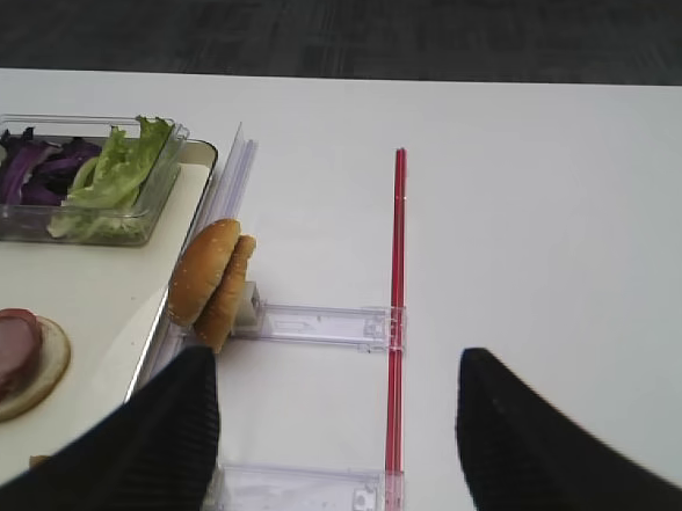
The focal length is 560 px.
(1) How far away does the surface at (674, 473) sit from the point where this was shot?
(a) 0.58 m (b) 0.88 m (c) 0.38 m (d) 0.25 m
Solution: c
(2) camera to the surface at (128, 50) distance pls
(a) 1.76 m (b) 2.92 m
Solution: a
(3) depth from camera for the surface at (527, 39)
(a) 1.75 m (b) 1.04 m
Solution: a
(4) Distance of the surface at (128, 50) relative to the surface at (491, 191)?
(a) 1.08 m (b) 1.57 m
Solution: b
